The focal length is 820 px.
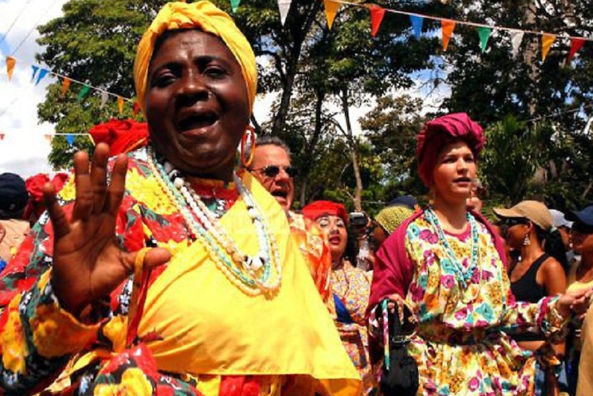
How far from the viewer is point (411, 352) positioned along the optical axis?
4007mm

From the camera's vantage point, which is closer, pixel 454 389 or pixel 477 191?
pixel 454 389

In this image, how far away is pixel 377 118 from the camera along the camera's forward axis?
29623 millimetres

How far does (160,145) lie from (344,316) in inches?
149

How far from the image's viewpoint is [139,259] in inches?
60.3

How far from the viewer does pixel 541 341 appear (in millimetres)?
5175

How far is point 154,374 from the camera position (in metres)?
1.58

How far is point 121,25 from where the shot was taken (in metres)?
23.9

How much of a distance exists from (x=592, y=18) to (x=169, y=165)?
18.2 m

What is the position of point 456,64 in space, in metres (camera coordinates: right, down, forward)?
(3.70, -3.09, 19.26)

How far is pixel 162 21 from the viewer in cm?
205

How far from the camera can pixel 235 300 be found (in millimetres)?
1816

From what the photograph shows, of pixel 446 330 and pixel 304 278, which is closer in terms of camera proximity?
pixel 304 278

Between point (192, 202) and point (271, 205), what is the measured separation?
1.00ft

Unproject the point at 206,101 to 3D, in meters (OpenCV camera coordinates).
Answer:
(-0.22, -0.24, 2.02)

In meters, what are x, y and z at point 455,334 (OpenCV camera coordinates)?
(0.78, 0.67, 4.04)

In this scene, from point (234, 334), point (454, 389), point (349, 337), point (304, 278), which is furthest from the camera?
point (349, 337)

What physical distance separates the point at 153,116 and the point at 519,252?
542 centimetres

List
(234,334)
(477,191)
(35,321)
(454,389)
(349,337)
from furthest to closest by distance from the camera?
(477,191), (349,337), (454,389), (234,334), (35,321)

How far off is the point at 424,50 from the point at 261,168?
1462 centimetres

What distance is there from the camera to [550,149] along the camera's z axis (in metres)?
18.5

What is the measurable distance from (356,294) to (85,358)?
446 centimetres

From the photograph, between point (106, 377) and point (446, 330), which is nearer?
point (106, 377)
